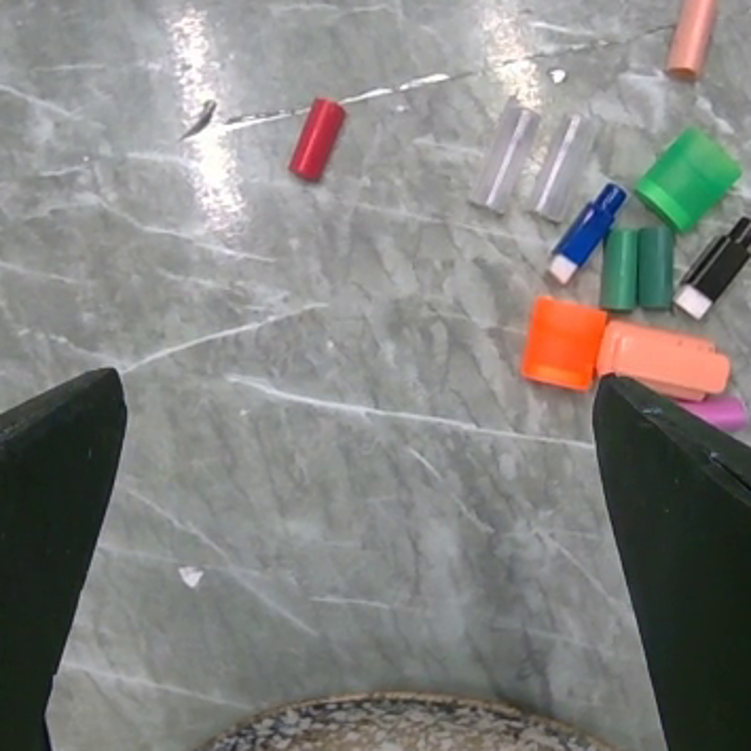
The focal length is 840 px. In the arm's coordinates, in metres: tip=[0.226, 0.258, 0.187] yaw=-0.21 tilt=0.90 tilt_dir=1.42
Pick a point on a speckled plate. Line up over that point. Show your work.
Speckled plate: at (422, 749)
Where the gripper would land: (409, 350)
Offset right in the picture ≈ 0.005 m
Offset up in the picture ≈ -0.151 m
Picture right, in the arm's axes = (cos(yaw), sin(yaw)) = (cos(-0.21), sin(-0.21)) = (0.978, -0.208)
Picture up, in the arm's axes = (-sin(yaw), cos(yaw)) = (0.208, 0.978)
Move = offset right * picture right + offset up * picture up = 0.005 * (0.978, -0.208) + (-0.151) * (0.208, 0.978) = (-0.027, -0.149) m
Target = tip + move = (0.226, 0.258) + (-0.027, -0.149) = (0.199, 0.109) m
Distance to move = sqrt((-0.027)^2 + (-0.149)^2) = 0.151 m
Already lined up (within 0.02 m)? 0.151 >= 0.02, so no
